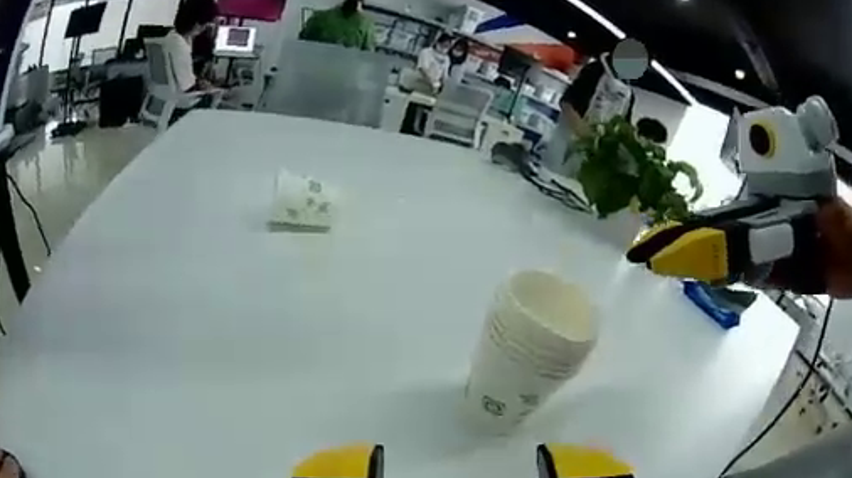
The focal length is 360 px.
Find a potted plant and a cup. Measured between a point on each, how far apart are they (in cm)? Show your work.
Potted plant: pixel (625, 170), depth ~ 72.3 cm
Cup: pixel (539, 335), depth ~ 20.0 cm
Difference across the image ~ 43.6 cm
Depth difference = 72.3 - 20.0 = 52.3 cm
Total distance = sqrt(difference across the image**2 + depth difference**2) = sqrt(43.6**2 + 52.3**2) = 68.1 cm
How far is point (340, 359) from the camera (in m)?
0.28
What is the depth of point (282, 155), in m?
0.62
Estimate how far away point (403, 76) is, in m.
4.18
